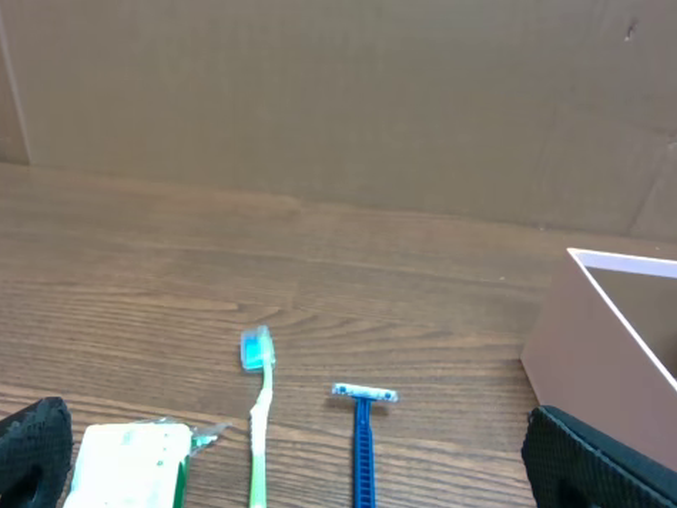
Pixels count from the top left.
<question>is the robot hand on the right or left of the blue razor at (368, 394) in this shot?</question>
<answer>left</answer>
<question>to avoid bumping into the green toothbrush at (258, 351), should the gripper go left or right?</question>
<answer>right</answer>
